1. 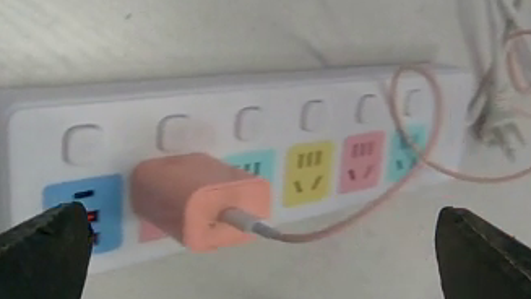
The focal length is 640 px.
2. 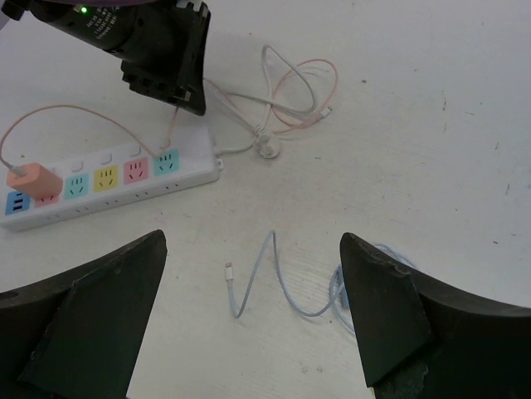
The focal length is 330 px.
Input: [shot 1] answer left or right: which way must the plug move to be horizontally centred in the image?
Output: Right.
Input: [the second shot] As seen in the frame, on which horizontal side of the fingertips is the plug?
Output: Left.
